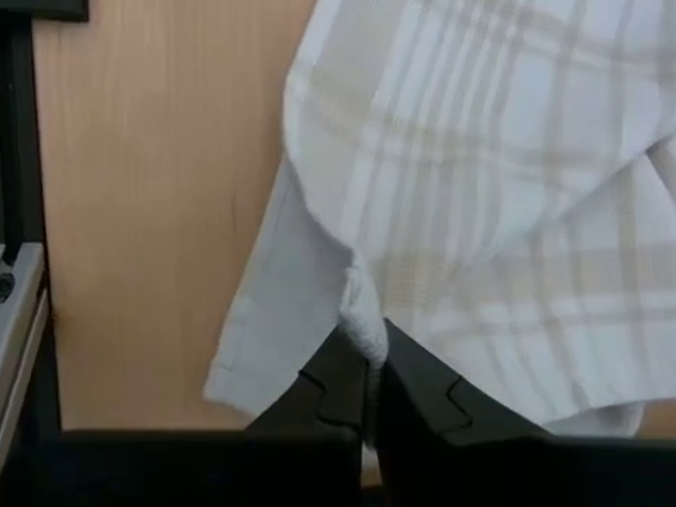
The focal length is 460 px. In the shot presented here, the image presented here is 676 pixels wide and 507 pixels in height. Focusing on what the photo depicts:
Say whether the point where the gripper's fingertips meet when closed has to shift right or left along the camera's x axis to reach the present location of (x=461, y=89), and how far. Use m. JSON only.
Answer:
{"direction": "right", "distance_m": 0.041}

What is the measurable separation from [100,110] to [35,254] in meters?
0.058

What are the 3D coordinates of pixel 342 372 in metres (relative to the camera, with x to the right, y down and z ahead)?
(0.001, 0.020, 0.075)

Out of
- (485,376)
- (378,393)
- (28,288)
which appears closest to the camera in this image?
(378,393)

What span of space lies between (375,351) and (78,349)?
140 millimetres

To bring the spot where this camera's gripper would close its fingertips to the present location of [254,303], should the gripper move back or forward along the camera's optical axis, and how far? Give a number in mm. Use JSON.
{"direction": "forward", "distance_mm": 71}

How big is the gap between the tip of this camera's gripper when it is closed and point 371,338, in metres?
0.019

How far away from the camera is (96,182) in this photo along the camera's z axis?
17.0cm

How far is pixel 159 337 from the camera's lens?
17.8 centimetres

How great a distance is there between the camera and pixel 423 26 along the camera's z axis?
178 millimetres

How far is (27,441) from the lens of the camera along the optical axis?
167mm

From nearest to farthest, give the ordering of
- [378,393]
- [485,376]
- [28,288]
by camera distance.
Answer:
[378,393] < [28,288] < [485,376]

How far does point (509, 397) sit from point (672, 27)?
168 mm

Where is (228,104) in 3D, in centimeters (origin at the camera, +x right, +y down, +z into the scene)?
(-4.3, -5.8, 17.7)

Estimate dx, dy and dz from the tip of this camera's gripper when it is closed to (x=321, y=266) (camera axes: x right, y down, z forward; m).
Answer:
(-0.014, -0.014, 0.071)

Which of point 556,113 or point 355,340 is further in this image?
point 556,113

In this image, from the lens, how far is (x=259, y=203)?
183 mm

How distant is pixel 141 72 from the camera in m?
0.170

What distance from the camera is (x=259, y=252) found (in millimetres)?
180

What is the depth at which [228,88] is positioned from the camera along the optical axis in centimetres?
17.7

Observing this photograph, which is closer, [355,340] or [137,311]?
[355,340]

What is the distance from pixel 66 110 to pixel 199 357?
106 mm

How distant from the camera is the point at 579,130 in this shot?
18.9cm

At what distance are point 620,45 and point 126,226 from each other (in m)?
0.213

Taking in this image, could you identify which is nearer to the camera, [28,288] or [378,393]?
[378,393]

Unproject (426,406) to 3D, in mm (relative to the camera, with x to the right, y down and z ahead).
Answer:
(13, 22, 66)

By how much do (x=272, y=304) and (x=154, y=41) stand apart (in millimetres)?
110
